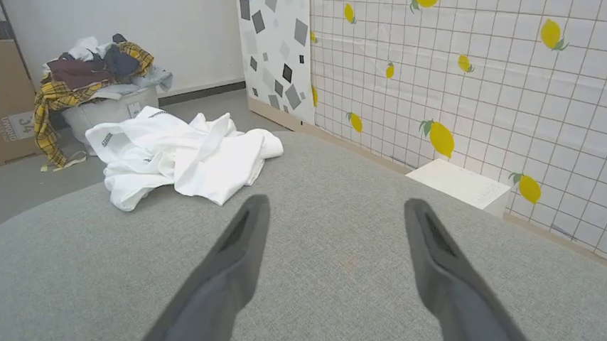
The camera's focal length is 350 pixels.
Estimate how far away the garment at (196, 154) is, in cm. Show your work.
Physical span ≈ 25.6 cm
Edges: (102, 160), (282, 149)
Span in pixels = √((282 − 102)² + (160 − 149)²) = 180 px
Depth = focal length × physical span ÷ span in pixels = 350 × 25.6 ÷ 180 = 49.8 cm
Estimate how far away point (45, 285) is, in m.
0.325
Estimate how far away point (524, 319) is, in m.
0.273
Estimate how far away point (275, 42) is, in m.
1.451
